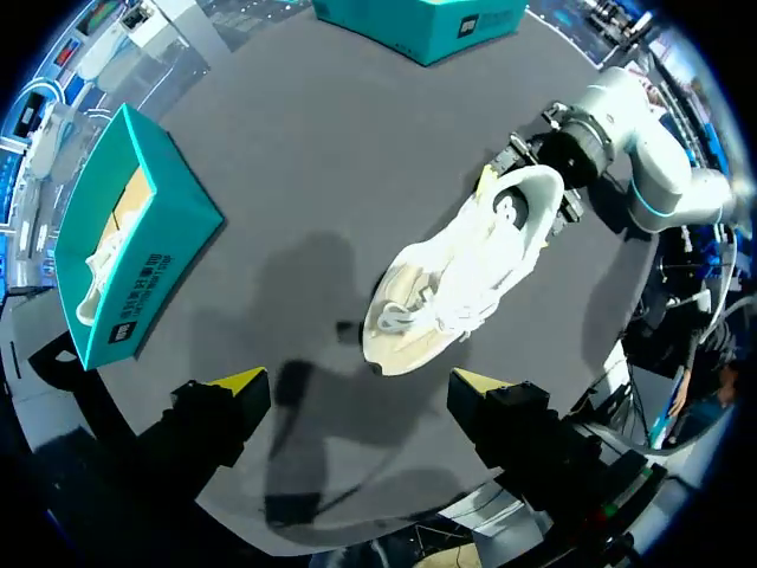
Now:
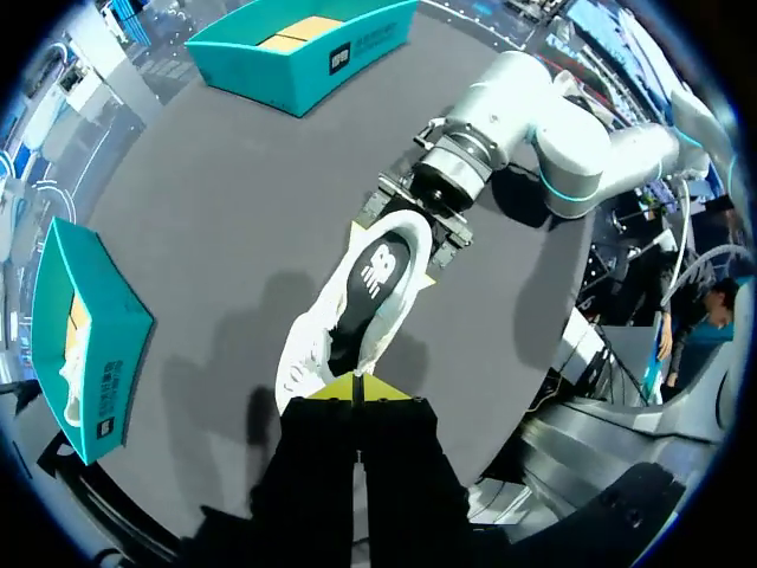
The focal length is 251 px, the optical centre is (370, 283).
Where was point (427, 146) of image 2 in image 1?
[553, 123]
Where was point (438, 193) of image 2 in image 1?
[571, 161]
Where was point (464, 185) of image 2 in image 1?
[595, 160]
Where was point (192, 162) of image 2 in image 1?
[299, 79]
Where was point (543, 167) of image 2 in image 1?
[637, 177]
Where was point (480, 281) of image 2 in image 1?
[567, 267]
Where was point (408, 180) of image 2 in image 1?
[535, 147]
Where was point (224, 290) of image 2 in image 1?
[317, 206]
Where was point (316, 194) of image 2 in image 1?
[437, 138]
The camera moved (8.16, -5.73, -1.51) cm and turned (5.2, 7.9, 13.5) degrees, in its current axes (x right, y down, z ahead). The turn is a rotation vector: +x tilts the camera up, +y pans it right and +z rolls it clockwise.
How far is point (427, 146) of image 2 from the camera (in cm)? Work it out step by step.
Same point in image 1: (553, 123)
Lens distortion: too large to triangulate
Estimated depth: about 26.6 cm
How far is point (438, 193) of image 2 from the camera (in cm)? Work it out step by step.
Same point in image 1: (571, 161)
Lens distortion: too large to triangulate
Estimated depth: about 22.3 cm
